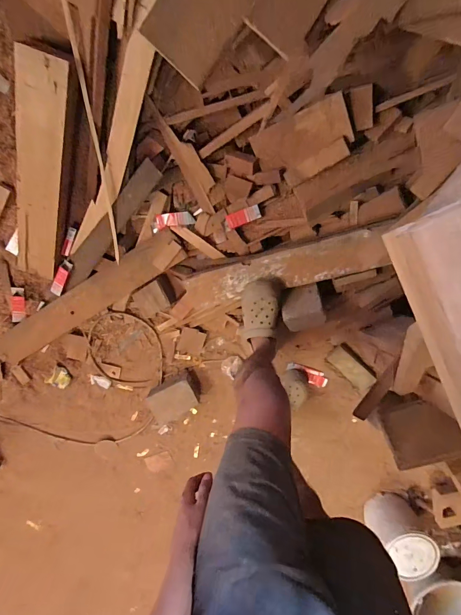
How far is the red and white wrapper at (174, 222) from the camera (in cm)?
105.8
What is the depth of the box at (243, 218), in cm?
100.6
